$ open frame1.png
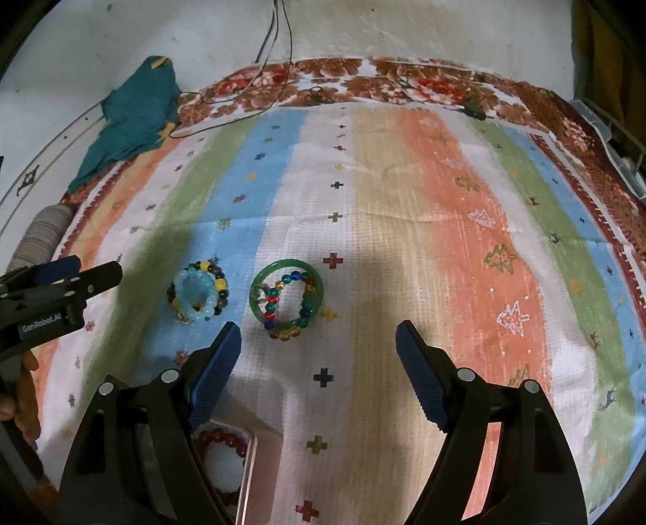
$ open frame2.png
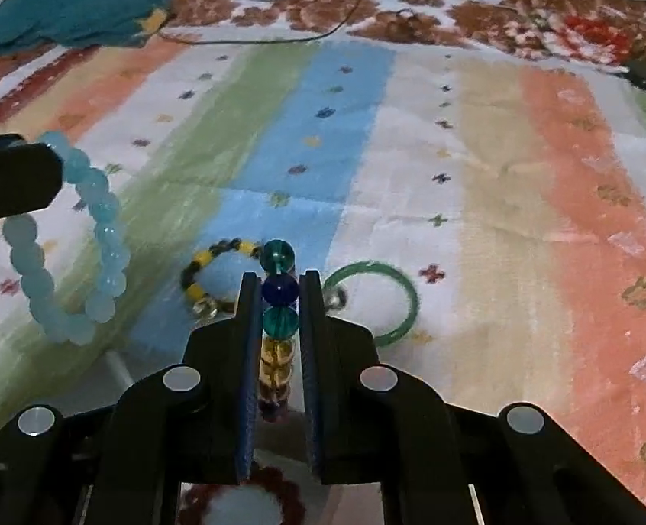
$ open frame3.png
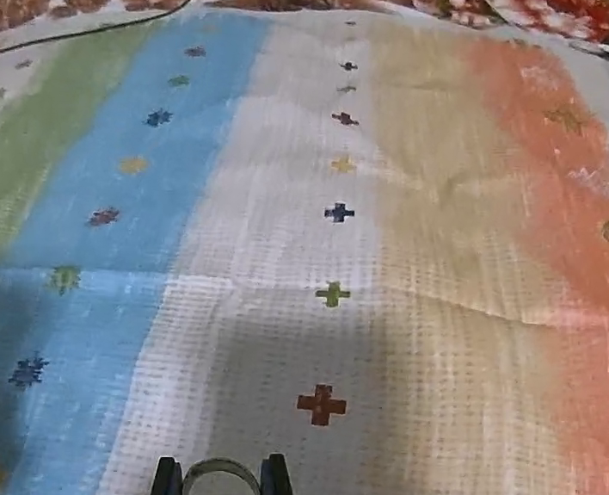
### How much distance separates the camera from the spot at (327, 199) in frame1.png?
About 11.9 in.

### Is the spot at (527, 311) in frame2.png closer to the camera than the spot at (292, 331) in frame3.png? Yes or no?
No.

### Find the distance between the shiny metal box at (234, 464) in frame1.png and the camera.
About 5.5 in.

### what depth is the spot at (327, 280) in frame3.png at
About 10.3 in.

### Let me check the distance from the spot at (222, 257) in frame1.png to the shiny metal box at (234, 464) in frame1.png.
About 8.6 in.

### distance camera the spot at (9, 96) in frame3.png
About 17.1 in.

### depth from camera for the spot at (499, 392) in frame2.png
About 11.3 in.

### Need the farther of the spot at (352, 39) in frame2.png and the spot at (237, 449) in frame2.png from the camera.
The spot at (352, 39) in frame2.png.

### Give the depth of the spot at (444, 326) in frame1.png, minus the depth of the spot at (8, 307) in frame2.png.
-4.8 in.

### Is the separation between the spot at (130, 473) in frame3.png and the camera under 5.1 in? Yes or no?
No.

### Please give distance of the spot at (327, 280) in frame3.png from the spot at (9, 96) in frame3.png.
About 14.7 in.

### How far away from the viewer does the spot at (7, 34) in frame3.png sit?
About 22.7 in.

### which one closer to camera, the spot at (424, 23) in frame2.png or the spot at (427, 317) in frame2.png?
The spot at (427, 317) in frame2.png.

